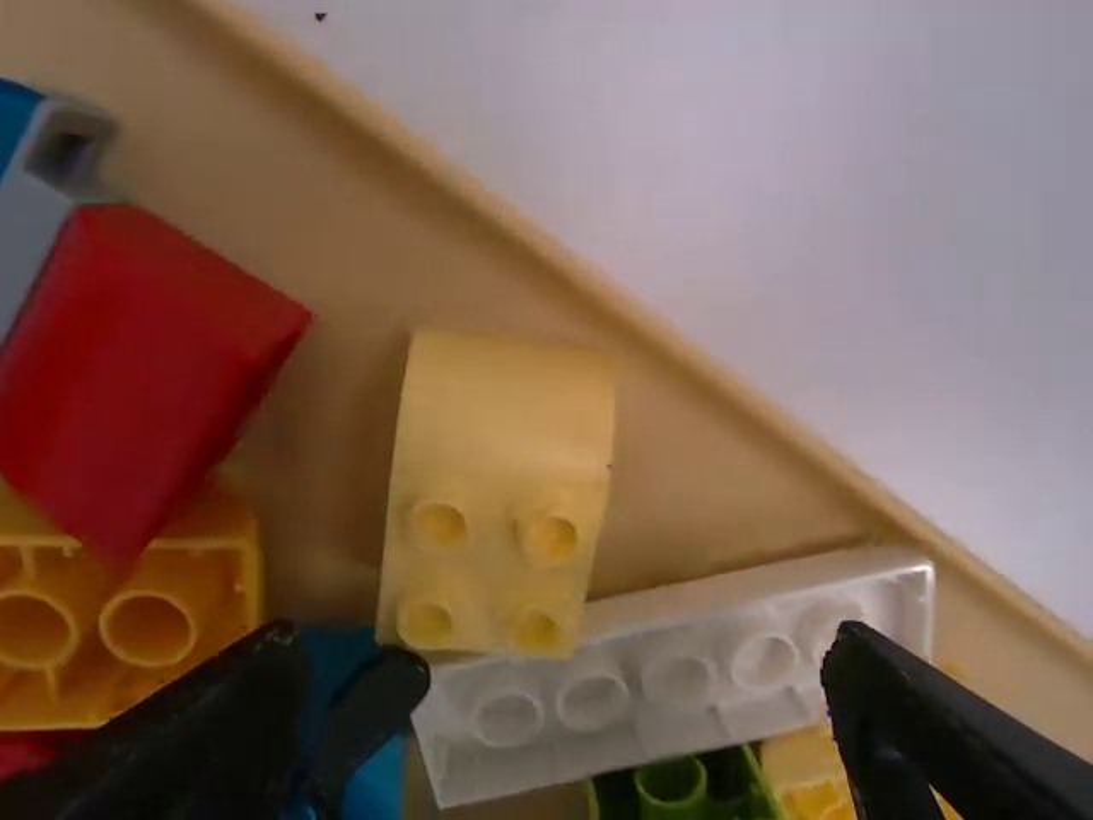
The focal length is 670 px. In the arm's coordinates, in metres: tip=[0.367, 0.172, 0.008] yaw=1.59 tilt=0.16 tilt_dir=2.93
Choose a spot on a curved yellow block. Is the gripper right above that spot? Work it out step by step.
Curved yellow block: at (497, 497)
Spot straight below the gripper: (562, 616)
Error right in the picture ~ -0.010 m
Error up in the picture ~ 0.021 m
Picture right, in the arm's axes = (cos(yaw), sin(yaw)) = (cos(1.59), sin(1.59)) = (-0.019, 1.000)
Picture up, in the arm's axes = (-sin(yaw), cos(yaw)) = (-1.000, -0.019)
Move = error right * picture right + error up * picture up = -0.010 * (-0.019, 1.000) + 0.021 * (-1.000, -0.019) = (-0.021, -0.010) m
Goal = tip + move = (0.367, 0.172) + (-0.021, -0.010) = (0.346, 0.162) m
Length of the move = sqrt((-0.021)**2 + (-0.010)**2) = 0.023 m
Lined up (within 0.02 m)? 0.023 >= 0.02, so no
